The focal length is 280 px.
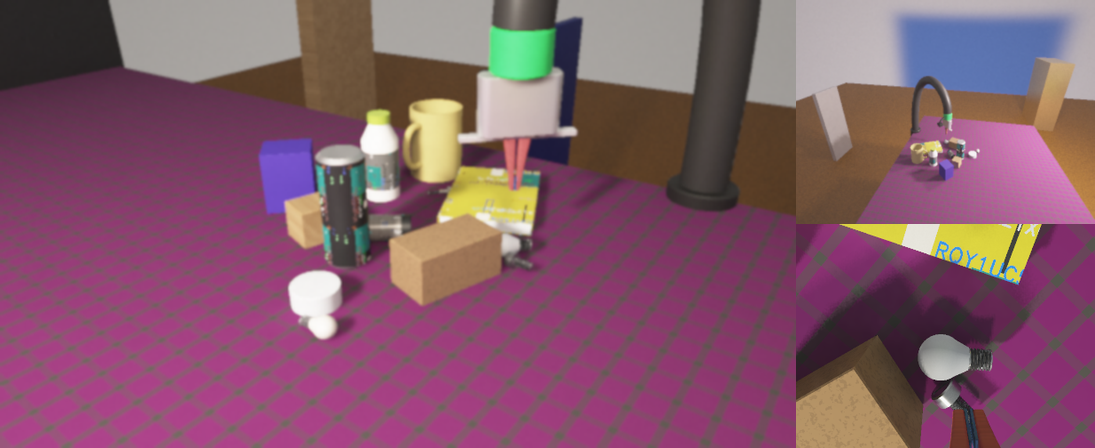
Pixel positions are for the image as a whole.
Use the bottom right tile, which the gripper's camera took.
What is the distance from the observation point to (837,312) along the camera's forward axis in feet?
0.583

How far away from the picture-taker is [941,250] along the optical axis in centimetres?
15.3

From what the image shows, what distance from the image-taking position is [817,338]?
0.597 ft

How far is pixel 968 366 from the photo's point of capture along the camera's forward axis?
16.9 centimetres

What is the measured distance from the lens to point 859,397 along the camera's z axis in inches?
5.34

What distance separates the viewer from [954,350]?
6.43 inches

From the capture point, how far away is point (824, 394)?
13.5cm
